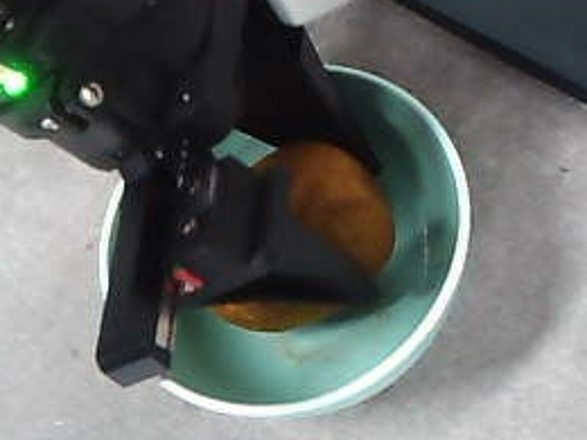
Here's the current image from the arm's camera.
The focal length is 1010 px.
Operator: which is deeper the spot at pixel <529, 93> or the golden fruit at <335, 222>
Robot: spot at pixel <529, 93>
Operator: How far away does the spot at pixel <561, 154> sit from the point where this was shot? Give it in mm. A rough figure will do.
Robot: 366
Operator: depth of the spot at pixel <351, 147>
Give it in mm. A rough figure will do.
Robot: 326
